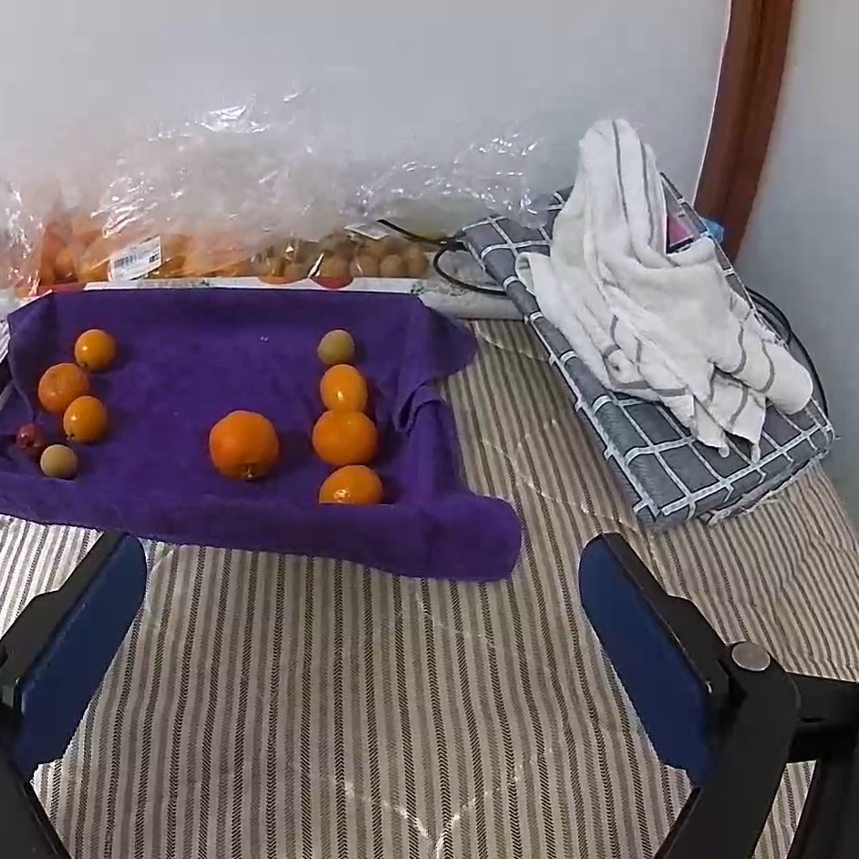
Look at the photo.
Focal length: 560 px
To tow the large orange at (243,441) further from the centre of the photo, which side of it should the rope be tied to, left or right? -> left
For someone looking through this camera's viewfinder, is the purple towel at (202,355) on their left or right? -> left
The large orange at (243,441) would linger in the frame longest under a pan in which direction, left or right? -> left
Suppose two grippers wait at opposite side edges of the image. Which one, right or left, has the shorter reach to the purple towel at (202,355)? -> left
